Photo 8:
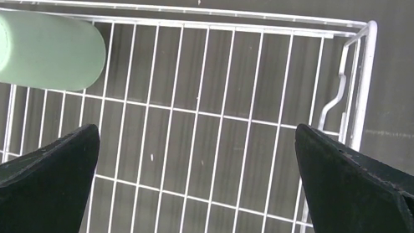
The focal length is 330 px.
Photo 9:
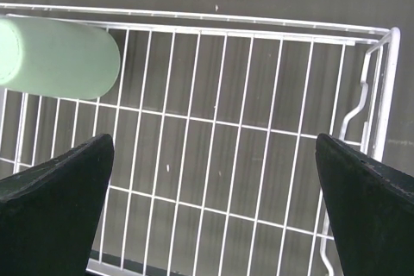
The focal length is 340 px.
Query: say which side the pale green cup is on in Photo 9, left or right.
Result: Left
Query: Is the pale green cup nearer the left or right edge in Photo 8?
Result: Left
